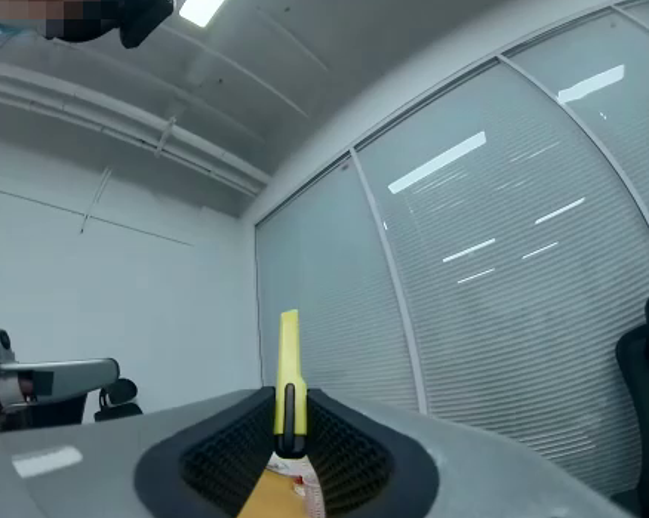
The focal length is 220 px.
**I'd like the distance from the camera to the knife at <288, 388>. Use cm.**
9.8 cm

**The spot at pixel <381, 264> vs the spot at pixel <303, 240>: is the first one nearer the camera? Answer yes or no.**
yes

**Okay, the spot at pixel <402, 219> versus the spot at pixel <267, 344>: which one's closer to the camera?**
the spot at pixel <402, 219>

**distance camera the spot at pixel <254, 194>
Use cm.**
202.2 cm

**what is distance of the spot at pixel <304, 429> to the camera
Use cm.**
8.6 cm

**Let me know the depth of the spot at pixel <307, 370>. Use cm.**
118.2 cm

